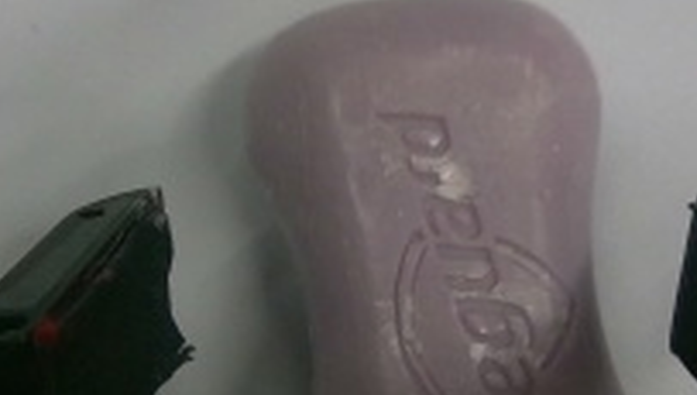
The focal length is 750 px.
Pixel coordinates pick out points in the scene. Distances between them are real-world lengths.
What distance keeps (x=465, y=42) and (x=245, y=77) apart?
4.4cm

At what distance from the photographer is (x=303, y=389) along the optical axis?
120 millimetres

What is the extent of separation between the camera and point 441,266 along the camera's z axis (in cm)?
9.2

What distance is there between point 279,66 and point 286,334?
4.4 centimetres

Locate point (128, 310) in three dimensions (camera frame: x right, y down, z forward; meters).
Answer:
(-0.024, 0.013, 0.082)

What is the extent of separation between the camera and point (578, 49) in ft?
0.35

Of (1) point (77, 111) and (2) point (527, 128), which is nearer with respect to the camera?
(2) point (527, 128)

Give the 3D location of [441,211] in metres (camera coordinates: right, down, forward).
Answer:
(0.012, 0.002, 0.094)

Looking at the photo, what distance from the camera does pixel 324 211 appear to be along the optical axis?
96 millimetres

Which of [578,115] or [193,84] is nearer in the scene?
[578,115]

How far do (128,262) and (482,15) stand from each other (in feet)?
0.19

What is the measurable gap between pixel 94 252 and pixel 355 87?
0.04 m

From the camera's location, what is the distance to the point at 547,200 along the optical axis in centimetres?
9.6

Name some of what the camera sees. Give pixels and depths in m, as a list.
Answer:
- mauve soap bar [454,321]: 0.091 m

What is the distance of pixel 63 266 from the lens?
0.250 ft

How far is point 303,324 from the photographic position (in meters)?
0.12

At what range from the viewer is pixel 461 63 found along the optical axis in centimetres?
9.8
